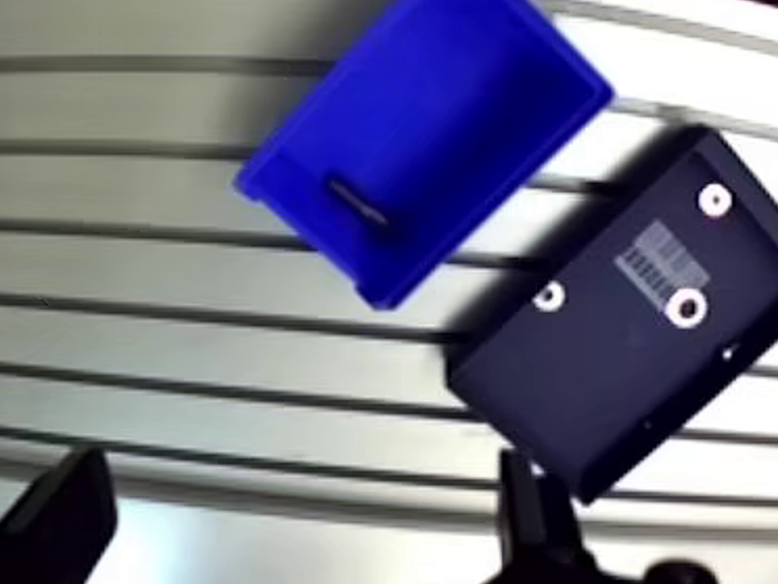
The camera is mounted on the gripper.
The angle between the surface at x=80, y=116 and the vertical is 90 deg.
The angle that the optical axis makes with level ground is 70 deg.
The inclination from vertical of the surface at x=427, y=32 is 87 deg.
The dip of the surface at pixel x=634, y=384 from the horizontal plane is 1 deg.
